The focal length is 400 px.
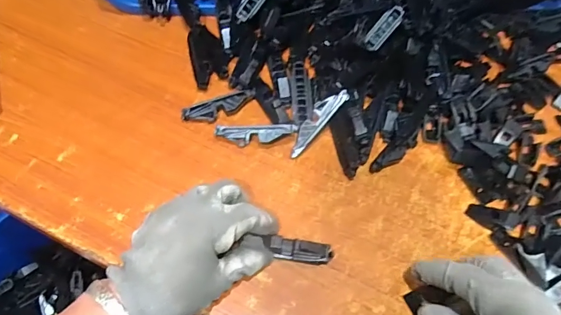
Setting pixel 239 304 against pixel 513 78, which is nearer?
pixel 239 304

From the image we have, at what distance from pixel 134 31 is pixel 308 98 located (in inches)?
9.00

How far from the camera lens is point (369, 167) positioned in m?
0.416

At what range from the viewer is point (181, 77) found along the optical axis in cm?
44.9

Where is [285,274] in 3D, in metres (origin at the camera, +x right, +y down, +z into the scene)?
(0.004, 0.104, 0.354)

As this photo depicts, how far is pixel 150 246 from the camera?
29.2 cm

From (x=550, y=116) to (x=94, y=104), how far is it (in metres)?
0.497

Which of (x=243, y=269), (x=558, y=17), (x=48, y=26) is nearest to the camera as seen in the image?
(x=243, y=269)

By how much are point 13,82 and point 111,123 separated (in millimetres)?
123

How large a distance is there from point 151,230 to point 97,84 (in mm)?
212

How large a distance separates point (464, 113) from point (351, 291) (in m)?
0.225

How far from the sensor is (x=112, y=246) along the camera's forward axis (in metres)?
0.343

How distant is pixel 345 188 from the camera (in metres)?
0.404

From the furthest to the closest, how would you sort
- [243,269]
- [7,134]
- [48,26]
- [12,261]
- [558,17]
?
[12,261] → [558,17] → [48,26] → [7,134] → [243,269]

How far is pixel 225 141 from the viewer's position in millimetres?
411

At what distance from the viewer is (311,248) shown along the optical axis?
354 mm

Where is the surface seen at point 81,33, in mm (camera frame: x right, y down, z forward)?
(-237, -147, 463)

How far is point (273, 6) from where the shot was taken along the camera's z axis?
46.2 cm

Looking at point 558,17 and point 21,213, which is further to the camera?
point 558,17

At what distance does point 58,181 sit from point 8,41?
8.06 inches

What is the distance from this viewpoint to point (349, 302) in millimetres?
346

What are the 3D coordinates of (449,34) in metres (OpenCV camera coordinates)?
(0.190, -0.139, 0.491)

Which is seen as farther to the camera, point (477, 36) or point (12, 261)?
point (12, 261)
